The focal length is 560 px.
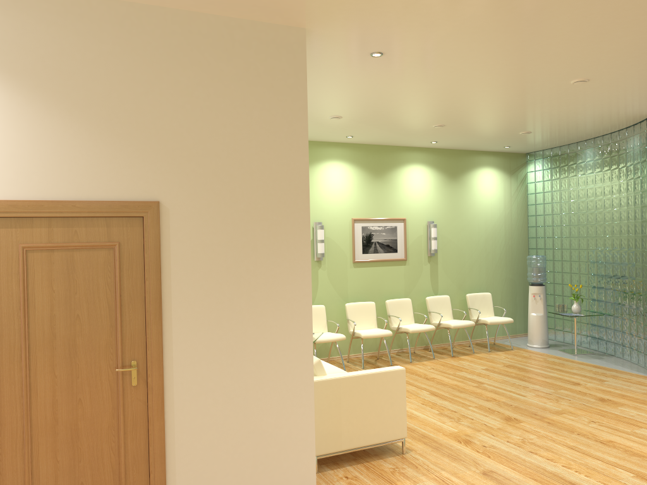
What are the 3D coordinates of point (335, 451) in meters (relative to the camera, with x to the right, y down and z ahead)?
(0.09, 1.69, 4.51)

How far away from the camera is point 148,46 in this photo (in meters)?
3.50

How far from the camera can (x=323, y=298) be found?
853 centimetres

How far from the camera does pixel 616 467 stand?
175 inches

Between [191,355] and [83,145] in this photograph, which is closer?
[83,145]

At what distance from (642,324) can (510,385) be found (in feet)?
7.46

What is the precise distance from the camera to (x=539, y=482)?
4204 millimetres

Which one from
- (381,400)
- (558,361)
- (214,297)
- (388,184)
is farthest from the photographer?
(388,184)

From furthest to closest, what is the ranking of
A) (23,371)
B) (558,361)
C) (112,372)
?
1. (558,361)
2. (112,372)
3. (23,371)

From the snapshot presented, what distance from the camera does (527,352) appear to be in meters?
8.83

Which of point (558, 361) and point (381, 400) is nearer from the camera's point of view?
point (381, 400)

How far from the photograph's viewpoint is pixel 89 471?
11.0 feet

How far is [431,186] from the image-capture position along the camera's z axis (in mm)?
9389

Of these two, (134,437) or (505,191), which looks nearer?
(134,437)

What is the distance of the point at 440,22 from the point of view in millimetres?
3902

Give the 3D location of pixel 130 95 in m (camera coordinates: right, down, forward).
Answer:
(-1.19, -0.91, 3.45)

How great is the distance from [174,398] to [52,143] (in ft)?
5.65

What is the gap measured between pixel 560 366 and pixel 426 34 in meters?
5.58

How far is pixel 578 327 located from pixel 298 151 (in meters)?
7.17

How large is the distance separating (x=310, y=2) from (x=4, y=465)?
10.8 feet

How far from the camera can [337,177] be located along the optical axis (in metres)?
8.63

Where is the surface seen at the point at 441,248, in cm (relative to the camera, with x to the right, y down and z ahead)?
(199, 10, 946)

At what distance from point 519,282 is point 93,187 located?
8.49m
